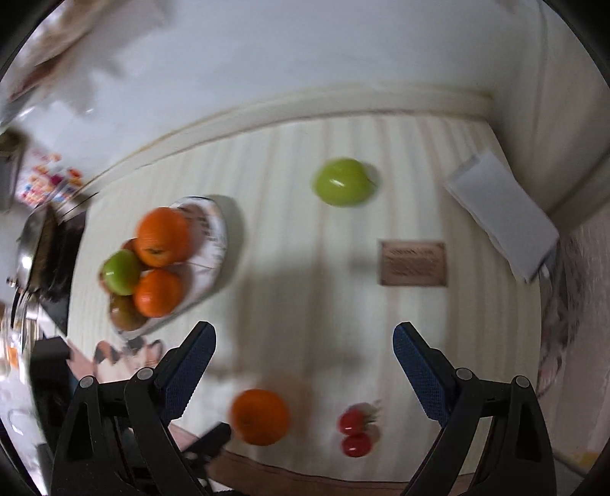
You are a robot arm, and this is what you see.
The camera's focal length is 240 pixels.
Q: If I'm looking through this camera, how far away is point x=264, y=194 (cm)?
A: 30.1cm
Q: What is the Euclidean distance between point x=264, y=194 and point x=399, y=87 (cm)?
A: 24.8cm
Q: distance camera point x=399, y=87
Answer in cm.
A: 24.6cm
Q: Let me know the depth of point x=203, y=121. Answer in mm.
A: 335mm
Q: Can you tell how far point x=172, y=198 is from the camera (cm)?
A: 35.9cm
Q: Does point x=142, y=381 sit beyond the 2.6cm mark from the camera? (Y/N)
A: Y
